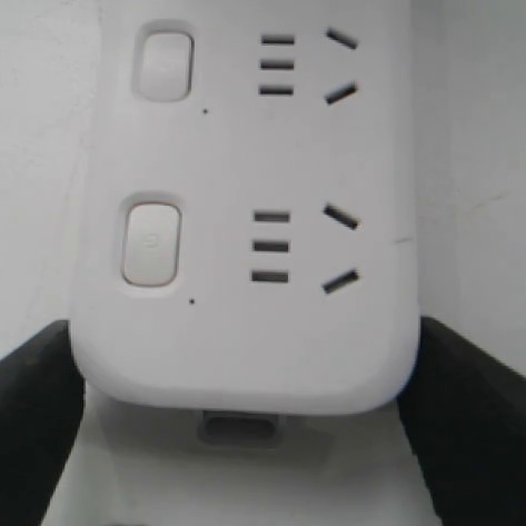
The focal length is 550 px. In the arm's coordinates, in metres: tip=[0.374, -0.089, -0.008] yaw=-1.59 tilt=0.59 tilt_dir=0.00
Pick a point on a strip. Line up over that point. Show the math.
Strip: at (240, 327)
Spot straight below the gripper: (245, 380)
Gap right in the image: about -0.001 m
Gap up in the image: about 0.010 m
Image right, in the arm's axes = (cos(yaw), sin(yaw)) = (cos(-1.59), sin(-1.59)) = (-0.019, -1.000)
Image up, in the arm's axes = (-sin(yaw), cos(yaw)) = (1.000, -0.019)
Move = gap right * image right + gap up * image up = -0.001 * (-0.019, -1.000) + 0.010 * (1.000, -0.019) = (0.010, 0.001) m
Goal = tip + move = (0.374, -0.089) + (0.010, 0.001) = (0.384, -0.088) m
Distance to move = sqrt(0.010^2 + 0.001^2) = 0.010 m
Already lined up (within 0.02 m)? 0.010 < 0.02, so yes
